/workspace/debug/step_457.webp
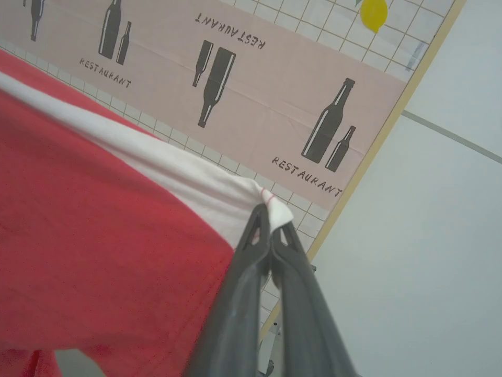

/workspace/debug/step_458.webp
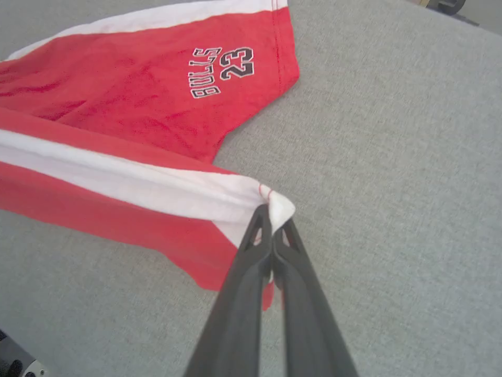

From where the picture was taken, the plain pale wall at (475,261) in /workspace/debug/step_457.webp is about 695 mm away.
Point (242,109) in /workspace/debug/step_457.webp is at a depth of 590 mm.
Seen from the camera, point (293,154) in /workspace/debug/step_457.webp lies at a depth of 585 mm.
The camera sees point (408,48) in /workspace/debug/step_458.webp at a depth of 239 mm.
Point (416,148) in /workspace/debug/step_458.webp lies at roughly 210 mm from the camera.
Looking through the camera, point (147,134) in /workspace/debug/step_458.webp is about 225 mm away.
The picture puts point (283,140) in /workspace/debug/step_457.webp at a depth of 584 mm.
